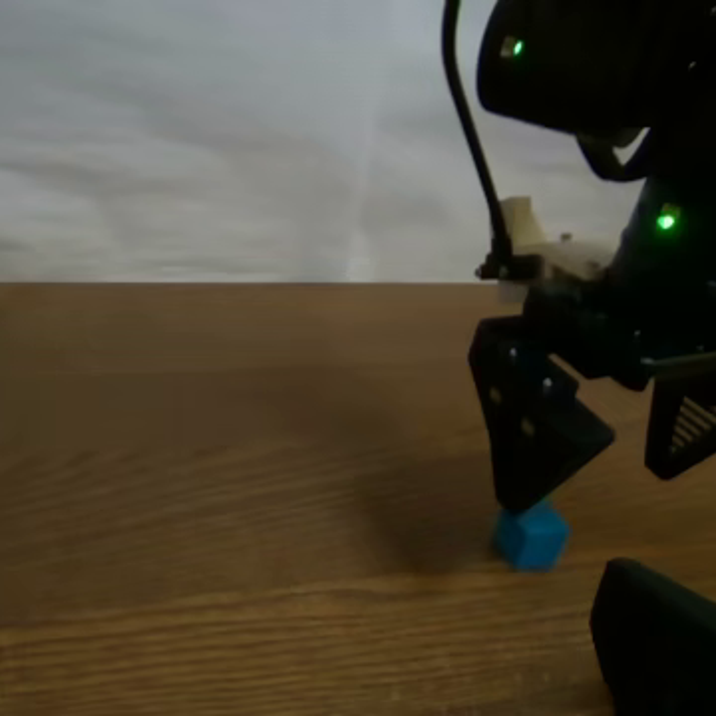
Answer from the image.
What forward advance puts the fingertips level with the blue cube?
200 mm
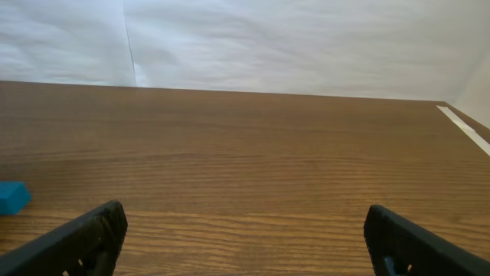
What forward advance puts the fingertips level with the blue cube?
142 mm
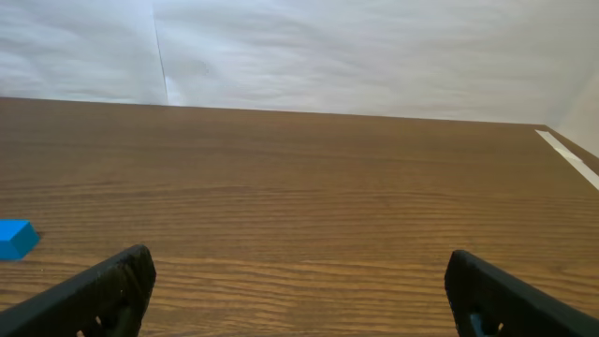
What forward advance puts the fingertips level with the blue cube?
144 mm
